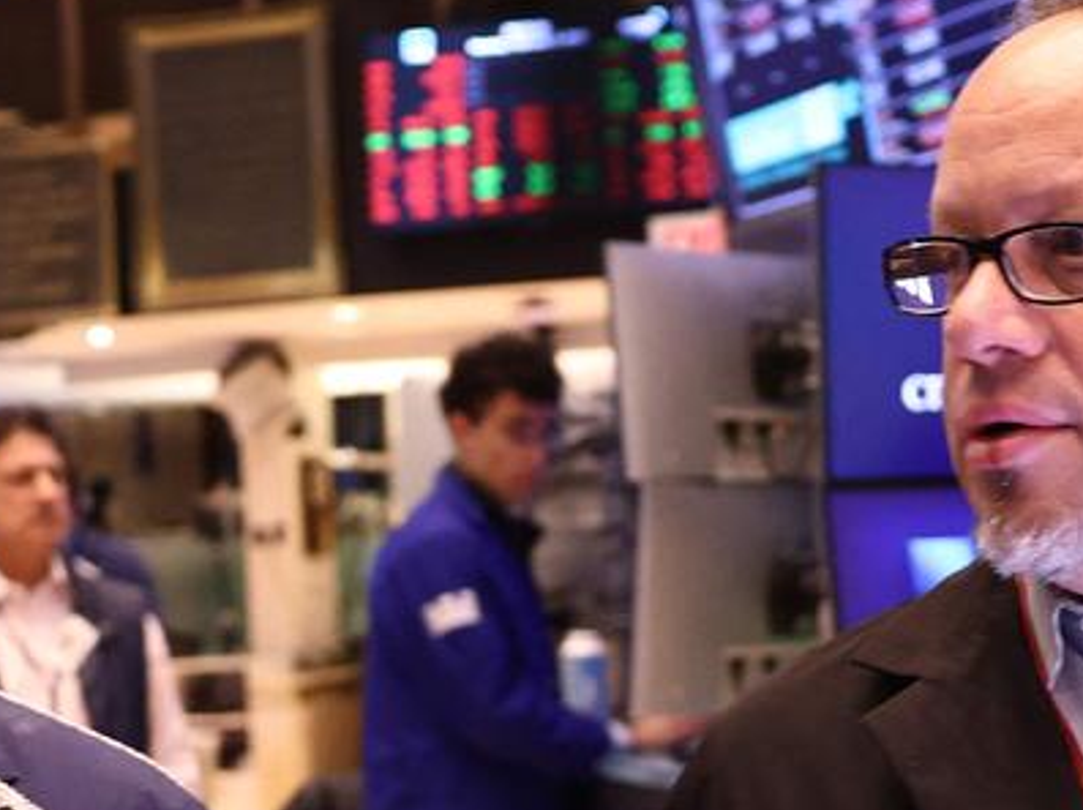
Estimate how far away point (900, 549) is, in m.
3.893
